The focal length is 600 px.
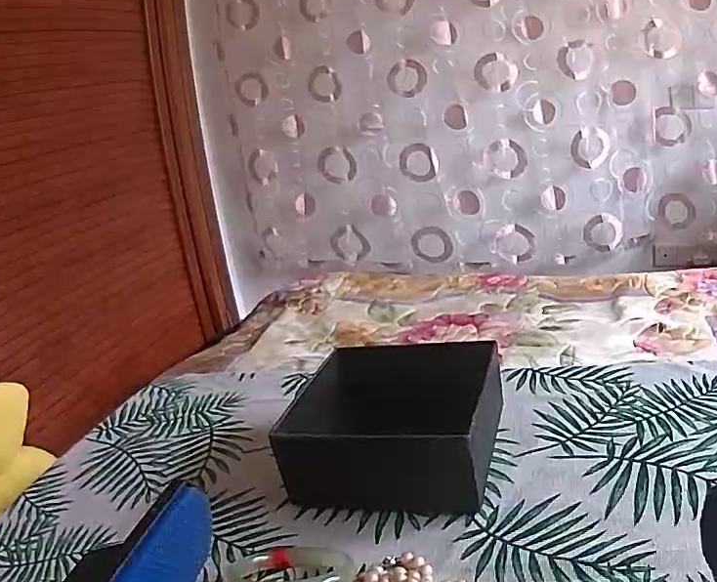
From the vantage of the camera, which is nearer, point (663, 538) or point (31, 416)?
point (663, 538)

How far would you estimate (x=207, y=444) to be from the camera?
1.575ft

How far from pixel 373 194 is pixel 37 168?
1465 millimetres

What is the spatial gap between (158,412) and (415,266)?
1.878m

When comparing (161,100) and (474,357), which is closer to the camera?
(474,357)

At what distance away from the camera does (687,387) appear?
40.7 centimetres

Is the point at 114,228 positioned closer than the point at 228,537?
No

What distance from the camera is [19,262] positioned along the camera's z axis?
1001 mm

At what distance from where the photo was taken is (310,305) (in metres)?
1.535

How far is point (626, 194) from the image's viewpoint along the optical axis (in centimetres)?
202.1

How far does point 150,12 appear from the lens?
1.343 metres

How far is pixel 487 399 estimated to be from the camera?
0.377 metres

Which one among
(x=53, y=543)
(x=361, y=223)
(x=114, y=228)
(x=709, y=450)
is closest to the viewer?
(x=709, y=450)

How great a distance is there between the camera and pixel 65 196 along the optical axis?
1.128 metres

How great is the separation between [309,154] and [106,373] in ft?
4.572

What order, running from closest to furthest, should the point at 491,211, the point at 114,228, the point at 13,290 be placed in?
the point at 13,290
the point at 114,228
the point at 491,211

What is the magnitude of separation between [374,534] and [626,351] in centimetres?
90.4

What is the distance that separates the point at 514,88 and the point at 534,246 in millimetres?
602

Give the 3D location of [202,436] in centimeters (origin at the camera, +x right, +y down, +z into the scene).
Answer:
(-13.7, 12.3, 49.7)

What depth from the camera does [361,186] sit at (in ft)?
7.666

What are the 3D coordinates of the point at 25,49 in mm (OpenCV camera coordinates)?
(-675, -474, 991)

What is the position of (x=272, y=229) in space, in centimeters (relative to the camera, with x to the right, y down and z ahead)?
(-36.8, -25.6, 251.8)

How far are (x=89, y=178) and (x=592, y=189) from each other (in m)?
1.676
